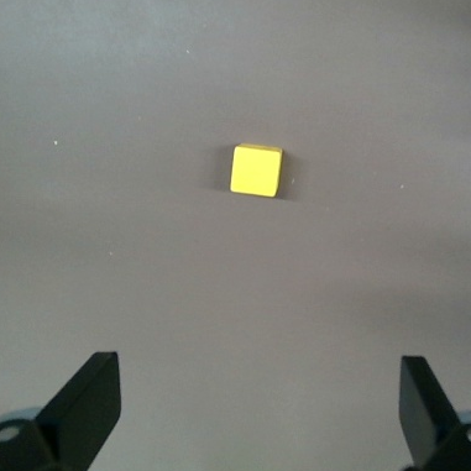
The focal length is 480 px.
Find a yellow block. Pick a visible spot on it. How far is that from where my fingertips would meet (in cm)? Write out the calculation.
Where the fingertips would meet: at (264, 367), depth ≈ 16.4 cm
Yellow block: at (256, 163), depth ≈ 52.5 cm
Forward = object depth - fingertip depth = 52.5 - 16.4 = 36.1 cm
Right of the fingertips ≈ -3.3 cm
Down from the fingertips ≈ -9.2 cm
Straight-line distance = sqrt(forward^2 + right^2 + down^2) = sqrt(36.1^2 + (-3.3)^2 + (-9.2)^2) = 37.4 cm
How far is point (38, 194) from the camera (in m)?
0.576
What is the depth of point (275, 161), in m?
0.525
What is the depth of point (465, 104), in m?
0.548
